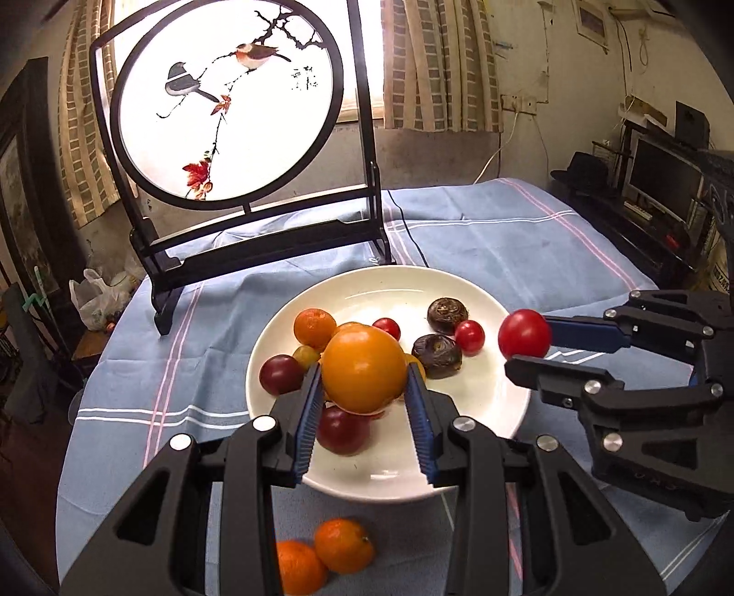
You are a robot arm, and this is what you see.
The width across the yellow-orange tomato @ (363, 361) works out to 3.3 cm.
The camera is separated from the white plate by 18.3 cm.
